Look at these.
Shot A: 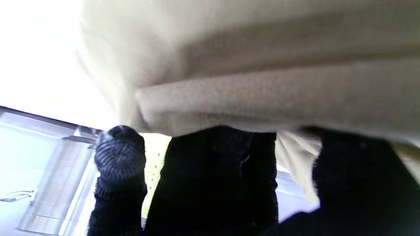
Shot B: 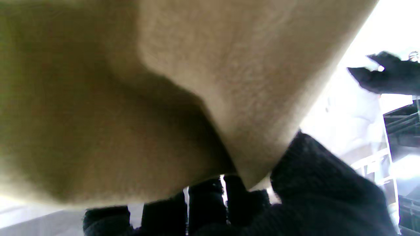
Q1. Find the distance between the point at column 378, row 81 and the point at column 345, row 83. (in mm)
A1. 653

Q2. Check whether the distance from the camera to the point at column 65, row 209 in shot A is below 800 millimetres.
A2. yep

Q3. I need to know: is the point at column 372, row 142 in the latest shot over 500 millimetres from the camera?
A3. yep

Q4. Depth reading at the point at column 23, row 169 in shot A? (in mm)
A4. 442

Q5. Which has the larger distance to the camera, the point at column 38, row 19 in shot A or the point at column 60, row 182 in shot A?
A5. point at column 60, row 182 in shot A

